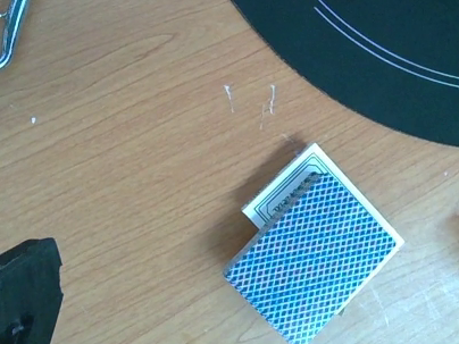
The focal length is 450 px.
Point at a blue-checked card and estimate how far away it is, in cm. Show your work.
Location: (325, 243)
Edges: (257, 196), (352, 297)
Size in pixels = √((352 - 257)² + (297 - 196)²) = 139 px
Real size ≈ 8.3 cm
Distance = focal length · real size / size in pixels = 450 · 8.3 / 139 = 26.9 cm
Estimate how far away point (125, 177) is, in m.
0.29
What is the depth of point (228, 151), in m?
0.30
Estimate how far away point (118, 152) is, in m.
0.29
